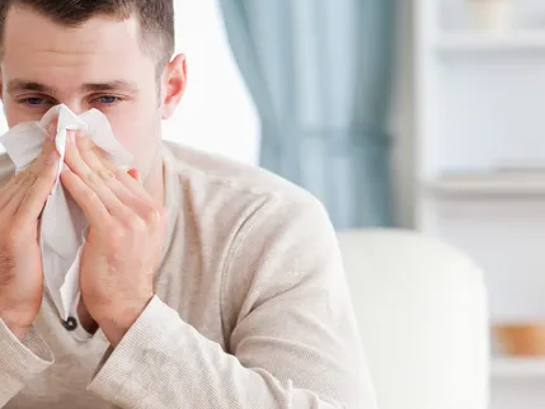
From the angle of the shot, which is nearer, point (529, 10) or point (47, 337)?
point (47, 337)

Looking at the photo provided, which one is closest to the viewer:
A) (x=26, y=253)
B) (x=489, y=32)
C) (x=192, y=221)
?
(x=26, y=253)

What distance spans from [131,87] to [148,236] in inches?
9.2

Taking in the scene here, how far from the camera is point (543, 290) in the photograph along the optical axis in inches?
134

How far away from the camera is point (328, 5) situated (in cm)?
336

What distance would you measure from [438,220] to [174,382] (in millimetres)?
2057

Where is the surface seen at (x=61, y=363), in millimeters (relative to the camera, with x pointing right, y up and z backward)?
(-290, -219, -1666)

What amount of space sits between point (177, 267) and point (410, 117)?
1.85 m

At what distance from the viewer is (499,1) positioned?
3.25m

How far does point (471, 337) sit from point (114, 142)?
68 centimetres

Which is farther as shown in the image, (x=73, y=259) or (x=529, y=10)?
(x=529, y=10)

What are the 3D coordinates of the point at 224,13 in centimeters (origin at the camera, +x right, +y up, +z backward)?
(-13, 53, -333)

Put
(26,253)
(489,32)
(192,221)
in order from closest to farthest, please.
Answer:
(26,253) → (192,221) → (489,32)

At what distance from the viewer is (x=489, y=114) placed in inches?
135

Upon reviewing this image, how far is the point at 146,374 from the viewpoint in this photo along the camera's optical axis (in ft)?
4.76

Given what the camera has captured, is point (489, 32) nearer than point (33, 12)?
No

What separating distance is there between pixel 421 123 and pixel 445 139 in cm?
20

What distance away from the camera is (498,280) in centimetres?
342

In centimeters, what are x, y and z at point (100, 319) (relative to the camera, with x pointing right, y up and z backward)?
(-21, -14, -147)

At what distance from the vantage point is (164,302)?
165 centimetres

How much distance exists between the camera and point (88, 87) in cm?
159

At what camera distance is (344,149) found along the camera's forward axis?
3374mm

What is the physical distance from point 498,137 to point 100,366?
217 centimetres
